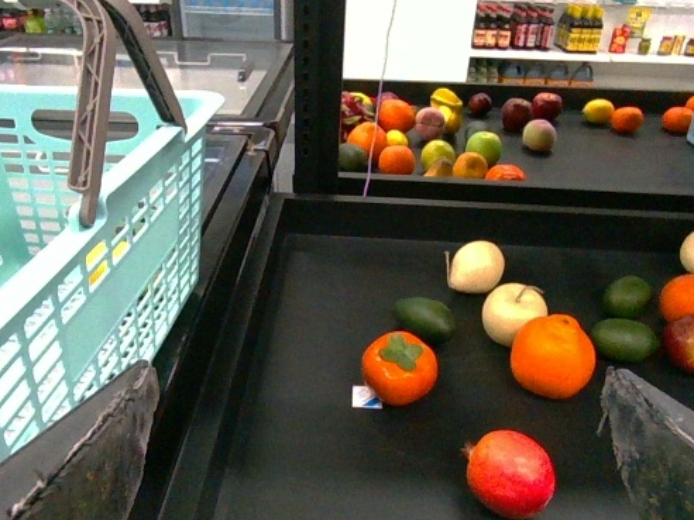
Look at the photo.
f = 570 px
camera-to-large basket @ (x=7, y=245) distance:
57 cm.
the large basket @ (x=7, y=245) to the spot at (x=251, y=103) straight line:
68 cm.
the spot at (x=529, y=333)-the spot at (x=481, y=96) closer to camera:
The spot at (x=529, y=333).
